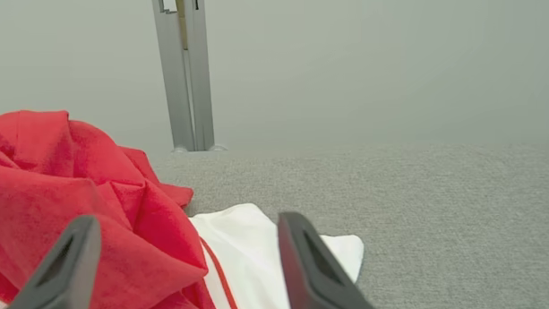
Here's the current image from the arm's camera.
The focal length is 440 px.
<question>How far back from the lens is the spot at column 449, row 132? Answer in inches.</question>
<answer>Depth: 30.7 inches.</answer>
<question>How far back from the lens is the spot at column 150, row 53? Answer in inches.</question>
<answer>Depth: 28.0 inches.</answer>
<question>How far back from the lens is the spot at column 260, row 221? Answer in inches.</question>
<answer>Depth: 11.6 inches.</answer>
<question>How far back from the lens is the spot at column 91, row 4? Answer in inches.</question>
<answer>Depth: 26.5 inches.</answer>
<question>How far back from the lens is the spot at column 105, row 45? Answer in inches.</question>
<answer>Depth: 27.5 inches.</answer>
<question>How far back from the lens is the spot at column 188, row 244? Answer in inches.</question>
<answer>Depth: 9.1 inches.</answer>
